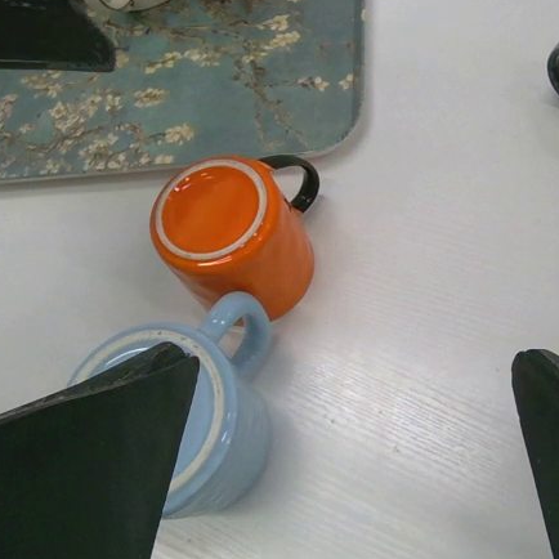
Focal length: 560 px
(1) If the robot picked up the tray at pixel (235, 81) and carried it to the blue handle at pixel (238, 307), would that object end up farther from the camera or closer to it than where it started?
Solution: Closer.
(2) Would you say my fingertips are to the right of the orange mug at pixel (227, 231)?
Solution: Yep.
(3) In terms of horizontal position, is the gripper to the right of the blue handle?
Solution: Yep.
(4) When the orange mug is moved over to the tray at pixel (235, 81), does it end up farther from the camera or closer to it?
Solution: Farther.
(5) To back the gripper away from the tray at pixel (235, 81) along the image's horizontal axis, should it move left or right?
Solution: Right.
